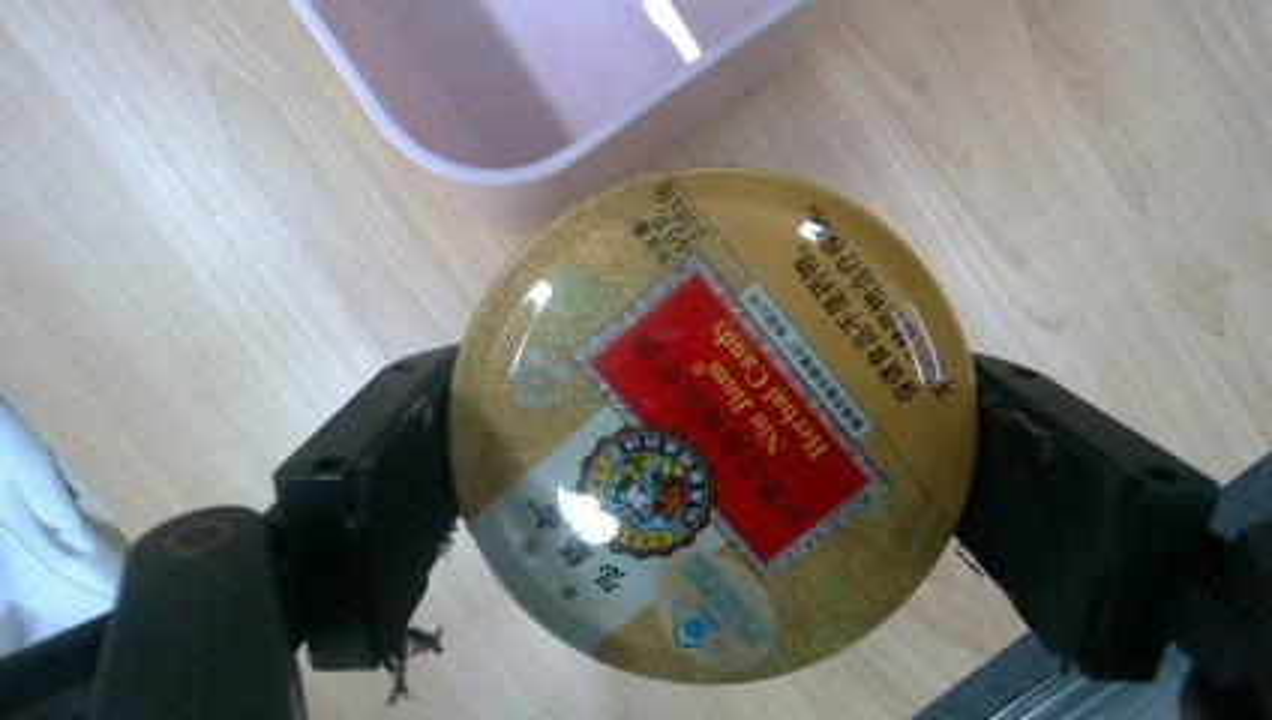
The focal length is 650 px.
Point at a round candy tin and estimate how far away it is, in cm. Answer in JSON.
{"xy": [712, 385], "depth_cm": 8.1}
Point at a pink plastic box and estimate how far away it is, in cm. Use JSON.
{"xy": [523, 94], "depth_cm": 23.9}
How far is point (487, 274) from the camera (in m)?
0.25
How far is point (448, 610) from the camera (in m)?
0.26
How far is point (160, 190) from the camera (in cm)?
22.9
